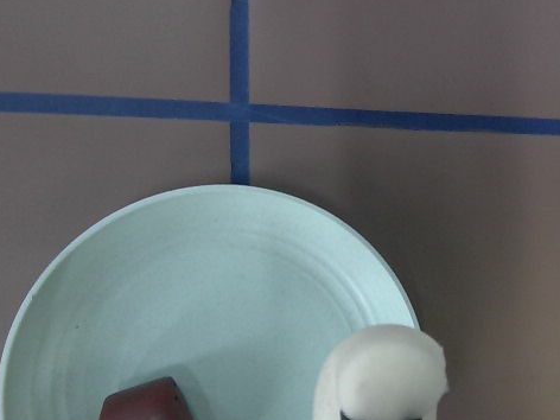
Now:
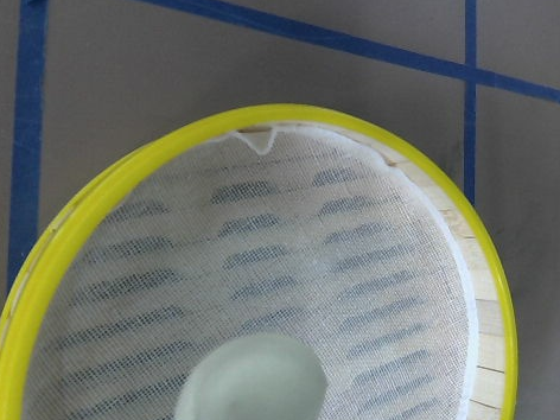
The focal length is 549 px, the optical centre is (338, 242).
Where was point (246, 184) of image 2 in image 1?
out of view
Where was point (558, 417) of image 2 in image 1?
out of view
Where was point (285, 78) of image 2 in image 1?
out of view
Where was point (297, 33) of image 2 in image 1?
out of view
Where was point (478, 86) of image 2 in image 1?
out of view
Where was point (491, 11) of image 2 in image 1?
out of view
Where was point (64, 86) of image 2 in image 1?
out of view
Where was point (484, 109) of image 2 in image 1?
out of view
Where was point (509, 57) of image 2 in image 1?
out of view
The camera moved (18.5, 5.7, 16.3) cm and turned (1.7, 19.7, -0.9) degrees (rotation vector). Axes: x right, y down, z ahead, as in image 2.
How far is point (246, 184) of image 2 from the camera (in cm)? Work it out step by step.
Match in image 1: out of view, so can't triangulate
Estimated depth ≈ 24.3 cm
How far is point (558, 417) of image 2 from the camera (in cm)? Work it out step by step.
Match in image 1: out of view, so can't triangulate
Estimated depth ≈ 38.3 cm
